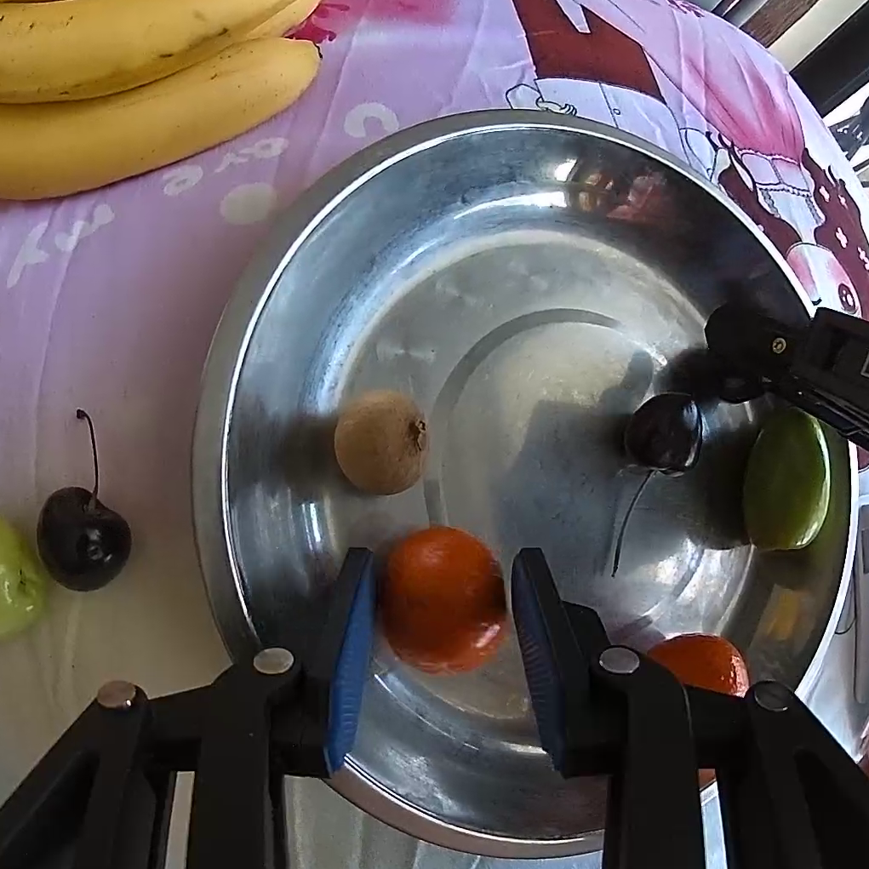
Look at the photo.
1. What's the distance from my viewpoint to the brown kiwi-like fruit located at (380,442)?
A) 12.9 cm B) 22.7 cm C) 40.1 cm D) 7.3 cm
A
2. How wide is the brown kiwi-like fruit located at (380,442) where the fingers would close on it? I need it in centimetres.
2.4 cm.
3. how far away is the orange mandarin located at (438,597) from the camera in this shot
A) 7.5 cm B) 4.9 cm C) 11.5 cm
C
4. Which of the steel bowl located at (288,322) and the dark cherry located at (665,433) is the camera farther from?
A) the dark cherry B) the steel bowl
A
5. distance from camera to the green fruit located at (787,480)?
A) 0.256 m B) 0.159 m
B
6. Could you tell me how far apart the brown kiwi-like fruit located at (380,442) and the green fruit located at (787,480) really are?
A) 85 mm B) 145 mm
B
